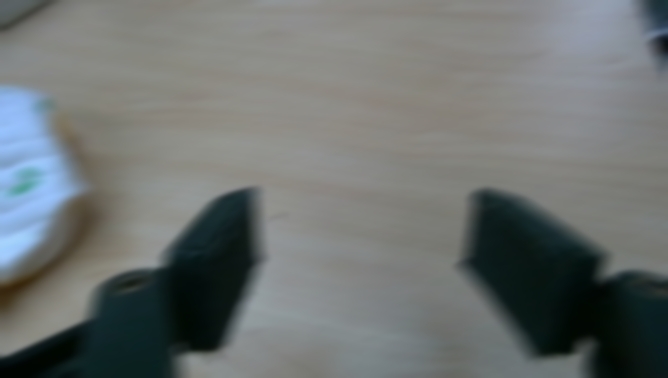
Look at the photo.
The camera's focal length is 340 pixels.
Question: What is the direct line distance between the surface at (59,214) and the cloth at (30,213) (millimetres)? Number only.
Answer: 10

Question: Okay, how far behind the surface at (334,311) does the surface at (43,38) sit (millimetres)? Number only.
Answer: 197

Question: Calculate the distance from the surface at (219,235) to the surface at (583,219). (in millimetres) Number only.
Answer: 154

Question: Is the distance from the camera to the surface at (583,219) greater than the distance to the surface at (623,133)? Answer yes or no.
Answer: No.

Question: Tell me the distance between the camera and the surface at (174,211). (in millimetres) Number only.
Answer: 181

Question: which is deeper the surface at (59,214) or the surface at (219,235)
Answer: surface at (59,214)

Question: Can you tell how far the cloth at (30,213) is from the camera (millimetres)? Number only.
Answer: 154

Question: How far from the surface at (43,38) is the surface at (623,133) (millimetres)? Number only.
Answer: 479

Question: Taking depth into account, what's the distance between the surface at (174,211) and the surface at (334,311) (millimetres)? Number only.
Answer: 102

